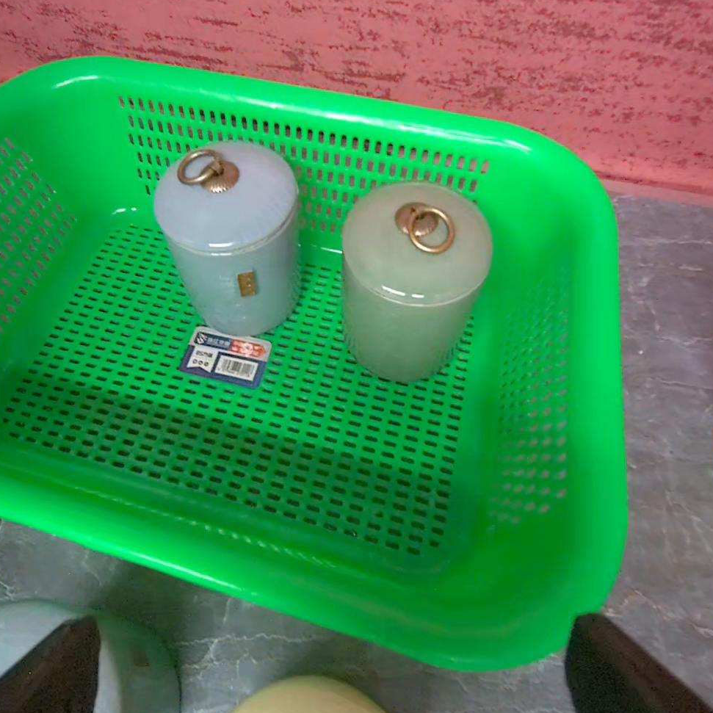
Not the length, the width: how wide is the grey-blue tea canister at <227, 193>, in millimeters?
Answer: roughly 71 millimeters
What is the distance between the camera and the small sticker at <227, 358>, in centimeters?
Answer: The camera is 32.6 centimeters from the small sticker at <227, 358>.
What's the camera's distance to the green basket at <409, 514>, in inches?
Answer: Maybe 11.0 inches.
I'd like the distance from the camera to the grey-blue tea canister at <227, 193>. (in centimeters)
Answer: It's about 26.4 centimeters away.
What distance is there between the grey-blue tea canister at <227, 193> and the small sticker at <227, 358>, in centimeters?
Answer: ~10.3 centimeters
